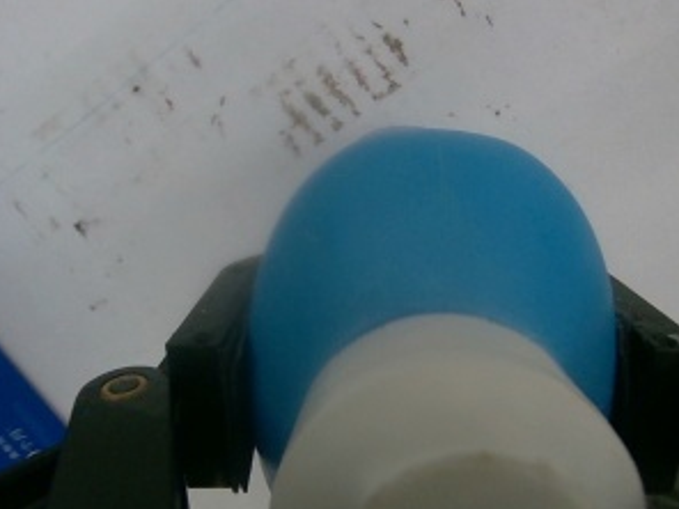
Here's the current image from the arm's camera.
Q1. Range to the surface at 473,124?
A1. Close to 23.6 cm.

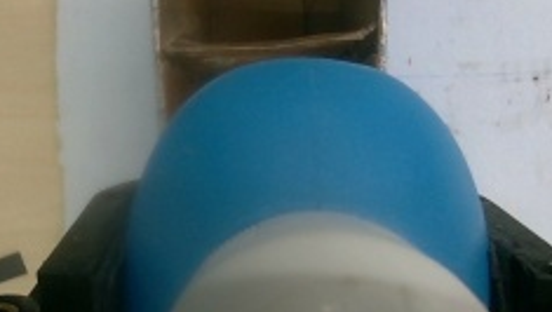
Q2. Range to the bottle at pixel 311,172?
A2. Close to 7.8 cm.

